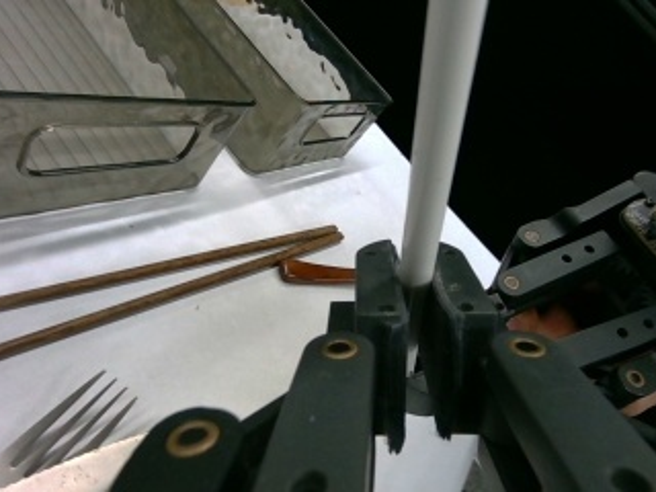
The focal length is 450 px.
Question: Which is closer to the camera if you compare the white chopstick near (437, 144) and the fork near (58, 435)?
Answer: The white chopstick

